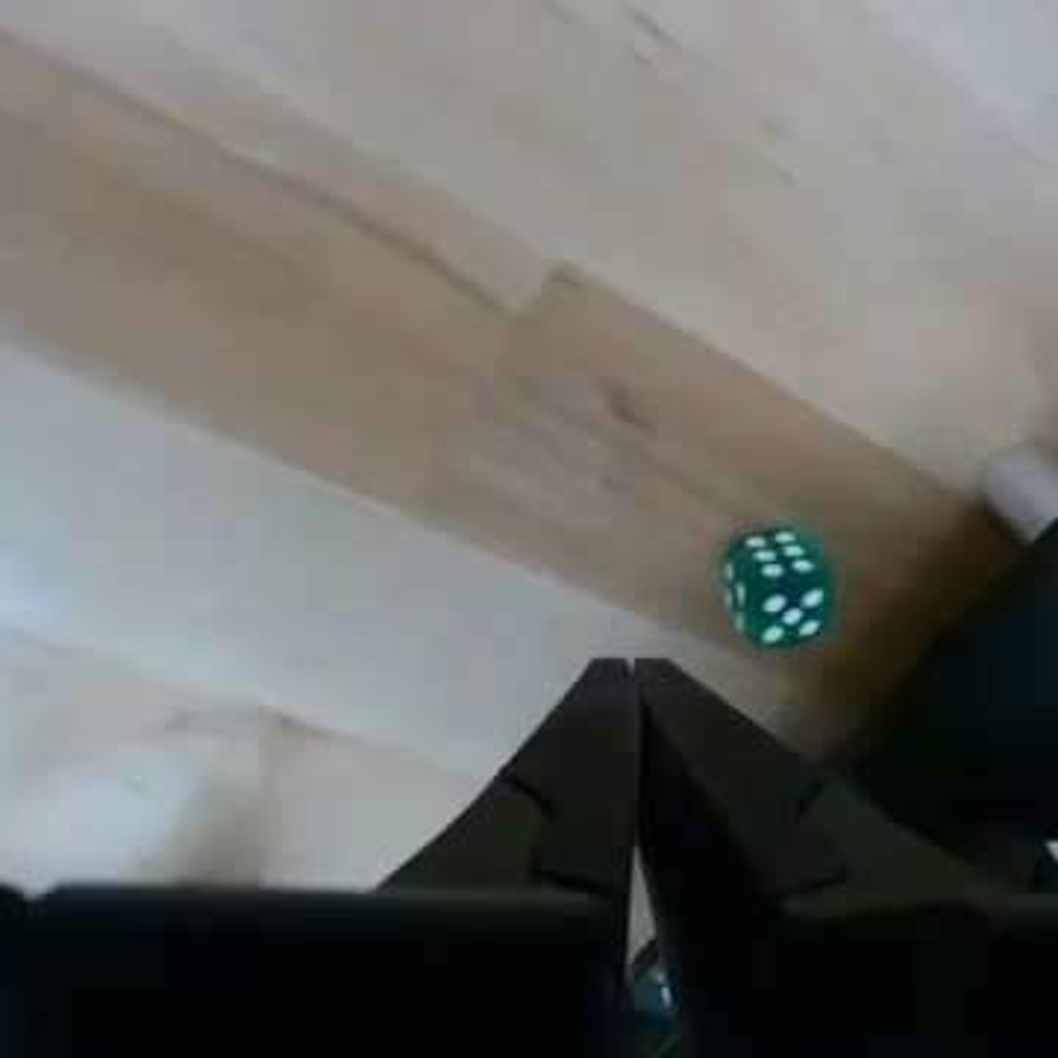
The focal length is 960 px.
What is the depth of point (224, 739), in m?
0.163
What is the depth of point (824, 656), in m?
0.171
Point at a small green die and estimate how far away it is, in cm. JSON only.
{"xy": [780, 583], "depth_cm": 15.1}
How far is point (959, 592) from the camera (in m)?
0.167
